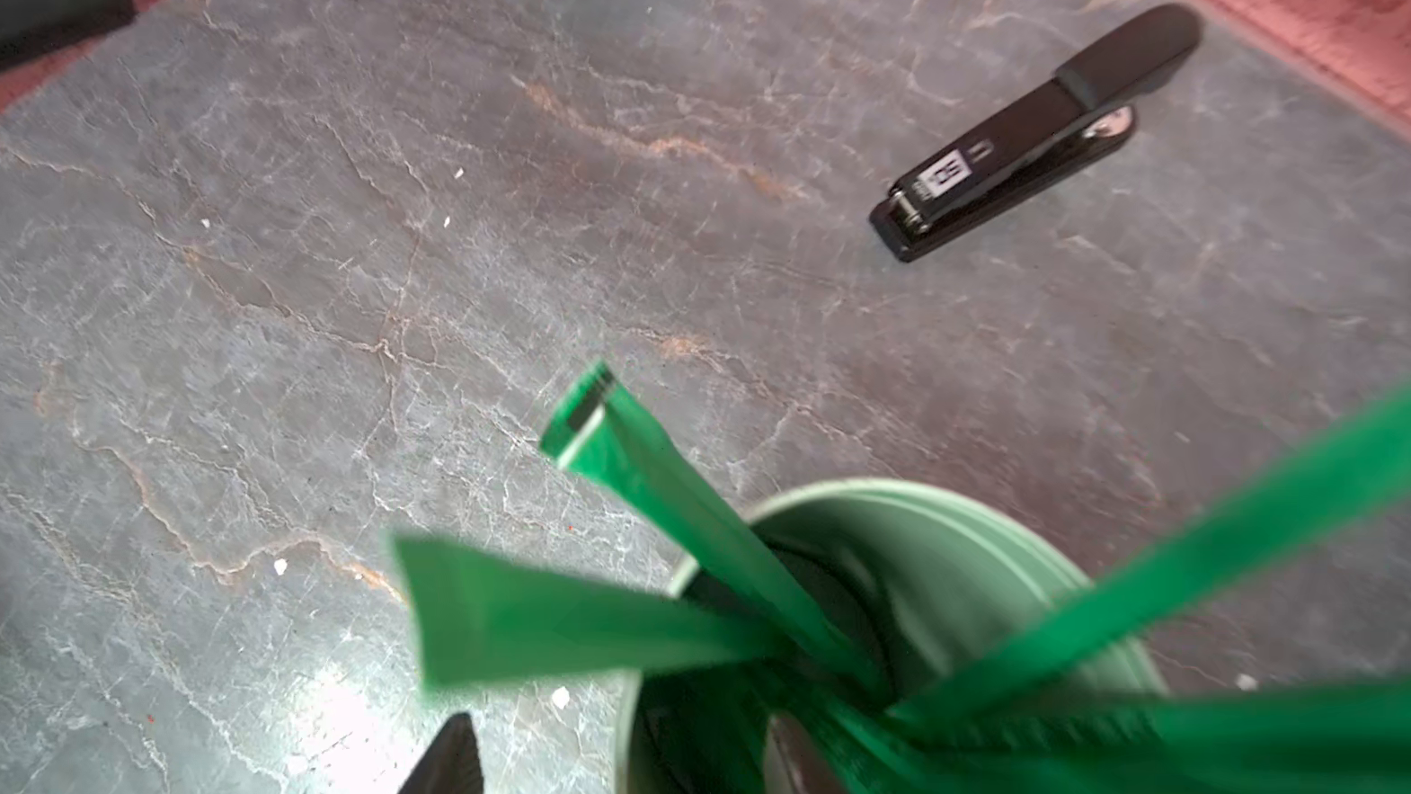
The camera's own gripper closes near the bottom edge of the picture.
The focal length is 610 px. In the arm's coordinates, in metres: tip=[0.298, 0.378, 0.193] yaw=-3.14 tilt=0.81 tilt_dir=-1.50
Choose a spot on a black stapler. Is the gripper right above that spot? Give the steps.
Black stapler: at (1065, 123)
Going straight down, the gripper lands at: (655, 686)
Gap right in the picture ≈ 0.188 m
Gap up in the picture ≈ 0.227 m
Picture right, in the arm's axes = (cos(yaw), sin(yaw)) = (cos(-3.14), sin(-3.14)) = (-1.000, -0.002)
Picture up, in the arm's axes = (-sin(yaw), cos(yaw)) = (0.002, -1.000)
Move = gap right × picture right + gap up × picture up = 0.188 × (-1.000, -0.002) + 0.227 × (0.002, -1.000) = (-0.188, -0.227) m
Goal = tip + move = (0.298, 0.378) + (-0.188, -0.227) = (0.110, 0.151) m
Length of the move = √((-0.188)² + (-0.227)²) = 0.295 m
Lined up (within 0.02 m)? 0.295 ≥ 0.02, so no
